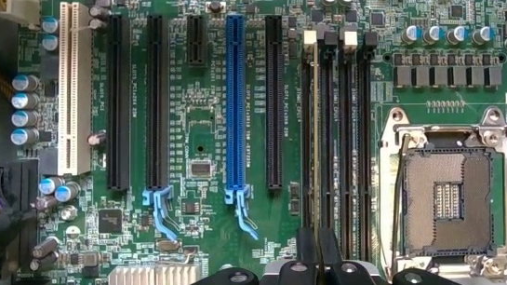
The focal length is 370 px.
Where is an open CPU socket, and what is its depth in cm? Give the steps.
Pixel: (452, 195)
Edges: (446, 125), (446, 270)
Apparent span = 270 - 125 = 145 px
Actual span ~ 7.9 cm
Distance = focal length * actual span / apparent span = 370 * 7.9 / 145 = 20.2 cm
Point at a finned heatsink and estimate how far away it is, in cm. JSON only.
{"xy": [151, 283], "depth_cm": 18.8}
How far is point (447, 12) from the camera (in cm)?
20.7
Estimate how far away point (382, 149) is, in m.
0.20
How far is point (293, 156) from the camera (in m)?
0.20
